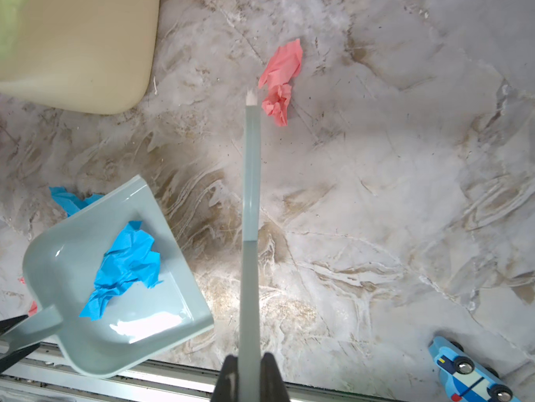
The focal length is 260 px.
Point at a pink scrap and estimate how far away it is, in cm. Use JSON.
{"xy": [284, 64], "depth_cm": 25.1}
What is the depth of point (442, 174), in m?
0.250
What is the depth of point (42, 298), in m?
0.208
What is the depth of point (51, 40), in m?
0.168
